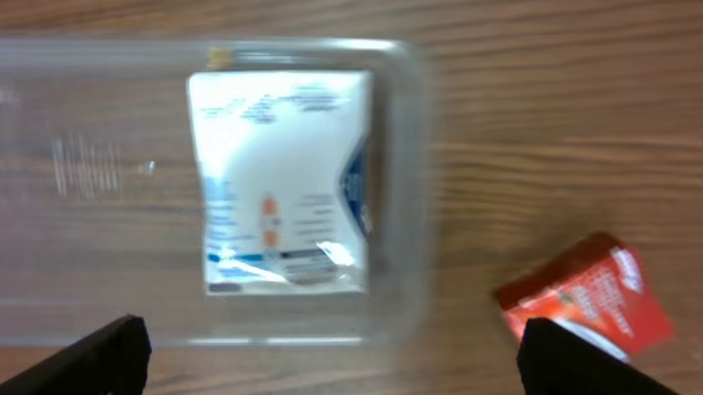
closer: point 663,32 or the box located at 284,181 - The box located at 284,181
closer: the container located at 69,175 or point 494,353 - The container located at 69,175
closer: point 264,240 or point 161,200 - Point 264,240
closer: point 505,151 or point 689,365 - Point 505,151
